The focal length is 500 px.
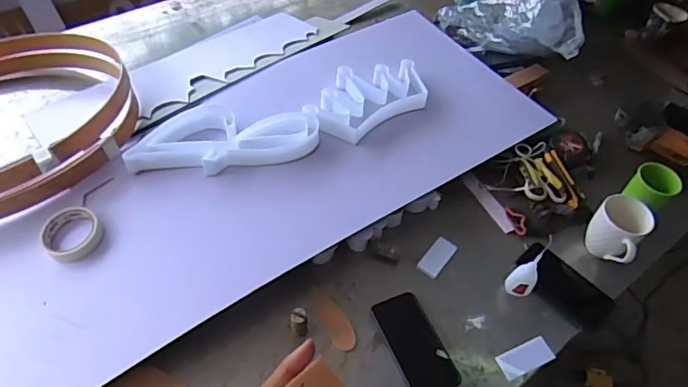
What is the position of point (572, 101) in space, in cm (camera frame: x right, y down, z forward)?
(53.6, -21.5, 118.4)

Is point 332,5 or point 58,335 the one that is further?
point 332,5

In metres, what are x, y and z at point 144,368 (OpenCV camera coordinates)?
(-0.292, 0.255, 0.737)

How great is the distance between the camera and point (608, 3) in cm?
136.8

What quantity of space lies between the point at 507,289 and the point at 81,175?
2.480 feet

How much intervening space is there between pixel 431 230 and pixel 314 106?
33.4 centimetres

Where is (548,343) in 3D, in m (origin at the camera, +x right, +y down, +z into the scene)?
(0.325, 0.238, 0.802)

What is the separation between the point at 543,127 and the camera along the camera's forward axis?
1004 mm

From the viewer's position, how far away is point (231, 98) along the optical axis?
3.361 ft

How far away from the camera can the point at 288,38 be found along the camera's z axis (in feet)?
3.902

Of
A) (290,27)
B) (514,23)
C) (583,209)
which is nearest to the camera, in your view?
(583,209)

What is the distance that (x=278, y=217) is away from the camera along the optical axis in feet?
3.068

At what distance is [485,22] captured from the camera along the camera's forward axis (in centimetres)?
113.2

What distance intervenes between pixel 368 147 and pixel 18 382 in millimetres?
674

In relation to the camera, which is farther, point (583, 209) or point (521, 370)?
point (583, 209)

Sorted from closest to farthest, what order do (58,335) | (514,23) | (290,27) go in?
(58,335)
(514,23)
(290,27)

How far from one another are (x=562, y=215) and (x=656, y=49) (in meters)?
0.608

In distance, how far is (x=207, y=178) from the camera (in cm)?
90.9

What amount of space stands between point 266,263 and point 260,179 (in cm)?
15.7

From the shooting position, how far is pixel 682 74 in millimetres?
1187

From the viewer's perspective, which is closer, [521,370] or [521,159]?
[521,370]

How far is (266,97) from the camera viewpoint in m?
1.018

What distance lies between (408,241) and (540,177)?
0.291 m
